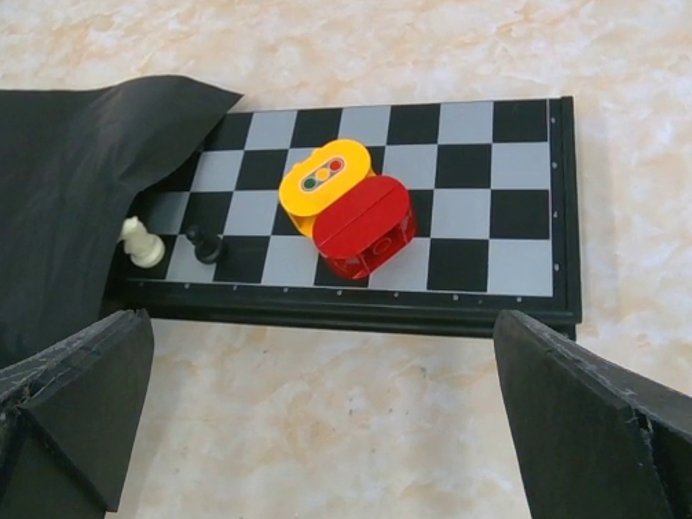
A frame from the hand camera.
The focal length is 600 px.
<question>How far off are the gripper fingertips from the red block at (363,229)? [cm]</question>
<answer>20.6</answer>
<question>How far off are the gripper fingertips from the yellow block at (322,176)? [cm]</question>
<answer>23.4</answer>
<question>How far off are the gripper fingertips from the chessboard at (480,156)? [cm]</question>
<answer>27.4</answer>
